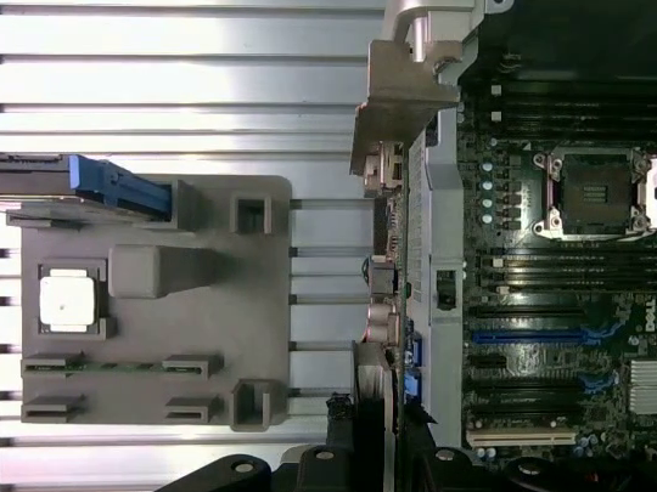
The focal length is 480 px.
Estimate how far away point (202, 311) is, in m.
0.396
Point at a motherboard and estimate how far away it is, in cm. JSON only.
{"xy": [605, 187], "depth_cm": 38.7}
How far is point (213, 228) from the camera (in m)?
0.394
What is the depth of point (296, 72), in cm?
39.8
